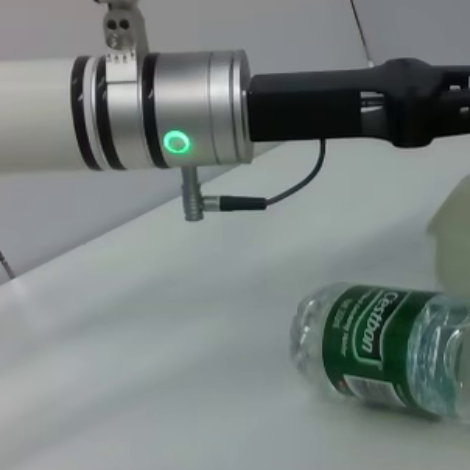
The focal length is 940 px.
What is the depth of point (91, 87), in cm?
44.9
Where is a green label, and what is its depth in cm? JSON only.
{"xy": [371, 319], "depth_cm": 46.2}
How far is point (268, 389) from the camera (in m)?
0.555
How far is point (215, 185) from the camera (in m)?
0.899
